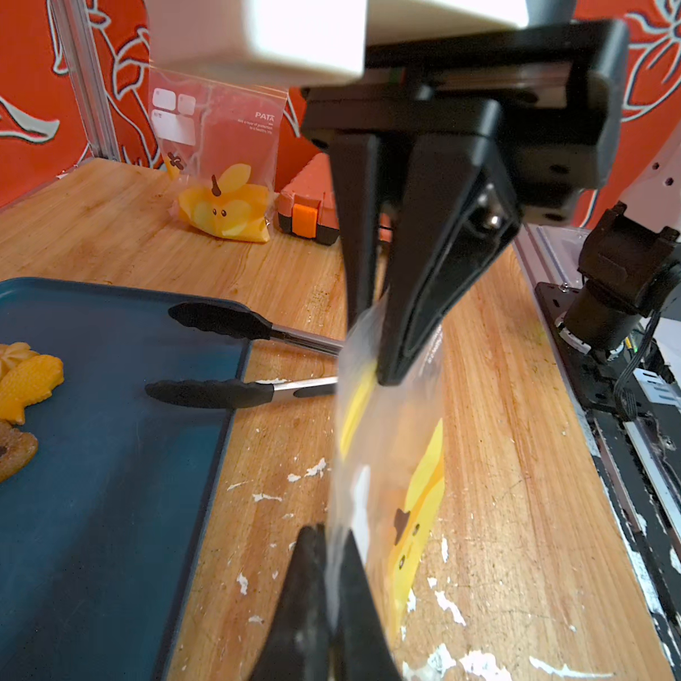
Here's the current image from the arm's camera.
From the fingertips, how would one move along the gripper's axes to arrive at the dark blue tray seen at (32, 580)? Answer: left by 0.175 m, down by 0.135 m, forward by 0.074 m
